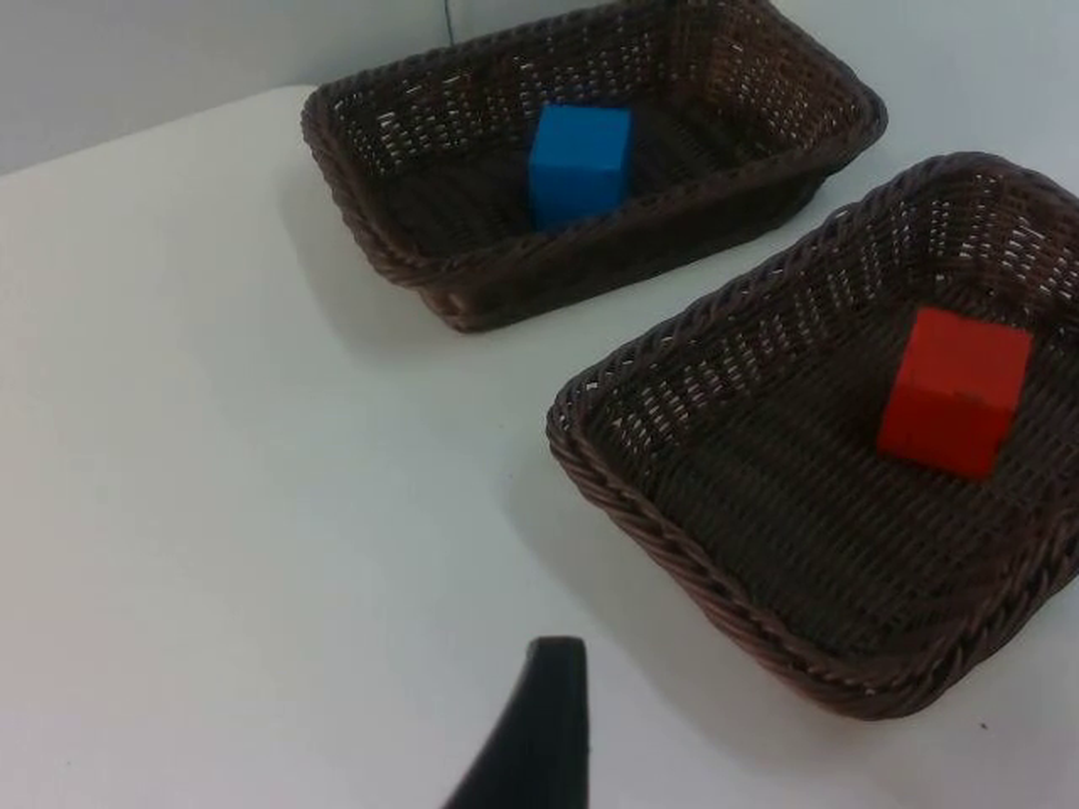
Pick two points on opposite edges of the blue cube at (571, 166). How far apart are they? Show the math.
Real size ≈ 5.2 cm
Edge pixels: (530, 166), (628, 166)
Size in the image = 628 − 530 = 98 px
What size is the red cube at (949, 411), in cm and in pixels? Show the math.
Real size ≈ 6.7 cm
Edge pixels: (933, 465), (979, 320)
Size in the image = √((979 − 933)² + (465 − 320)²) = 152 px
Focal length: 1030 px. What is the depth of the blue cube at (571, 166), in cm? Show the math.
Distance = focal length × real size ÷ size in the image = 1030 × 5.2 ÷ 98 = 54.7 cm
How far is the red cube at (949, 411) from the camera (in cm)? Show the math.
Distance = focal length × real size ÷ size in the image = 1030 × 6.7 ÷ 152 = 45.4 cm
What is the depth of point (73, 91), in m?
0.666
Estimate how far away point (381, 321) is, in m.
0.573
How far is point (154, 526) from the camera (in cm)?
49.1
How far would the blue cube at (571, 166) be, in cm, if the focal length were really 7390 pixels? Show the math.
Distance = focal length × real size ÷ size in the image = 7390 × 5.2 ÷ 98 = 392.1 cm
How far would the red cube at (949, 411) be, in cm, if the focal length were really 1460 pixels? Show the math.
Distance = focal length × real size ÷ size in the image = 1460 × 6.7 ÷ 152 = 64.4 cm
